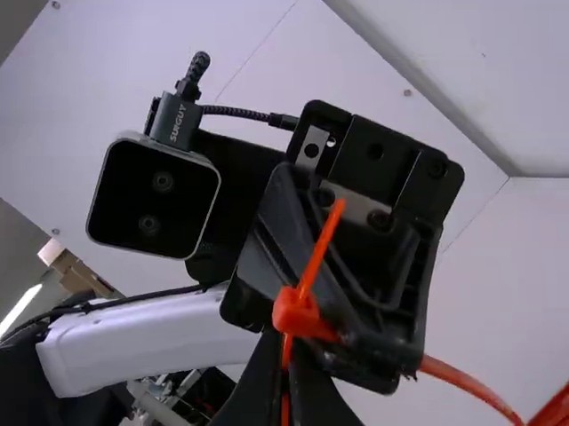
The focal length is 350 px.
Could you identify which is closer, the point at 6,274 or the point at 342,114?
the point at 342,114

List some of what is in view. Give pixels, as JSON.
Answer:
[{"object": "cable tie", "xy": [298, 312]}]

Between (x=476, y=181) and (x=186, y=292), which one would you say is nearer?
(x=186, y=292)

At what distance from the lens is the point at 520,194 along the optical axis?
70.3 centimetres

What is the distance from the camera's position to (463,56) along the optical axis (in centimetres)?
60.7

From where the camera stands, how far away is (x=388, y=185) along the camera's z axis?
0.453 feet

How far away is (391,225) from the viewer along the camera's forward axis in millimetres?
123

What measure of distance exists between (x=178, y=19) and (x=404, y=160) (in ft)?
2.453

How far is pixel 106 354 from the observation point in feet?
0.796

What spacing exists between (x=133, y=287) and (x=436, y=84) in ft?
2.633

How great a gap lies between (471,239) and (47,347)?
2.459 ft

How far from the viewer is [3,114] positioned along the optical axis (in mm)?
732

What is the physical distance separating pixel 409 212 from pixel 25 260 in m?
4.341

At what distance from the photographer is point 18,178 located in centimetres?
75.1

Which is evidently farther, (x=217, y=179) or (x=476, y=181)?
(x=476, y=181)

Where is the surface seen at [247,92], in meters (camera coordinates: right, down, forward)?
(-0.081, -0.265, 0.740)

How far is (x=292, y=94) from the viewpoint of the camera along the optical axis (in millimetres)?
744

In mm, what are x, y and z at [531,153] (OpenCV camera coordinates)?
(492, -127, 691)
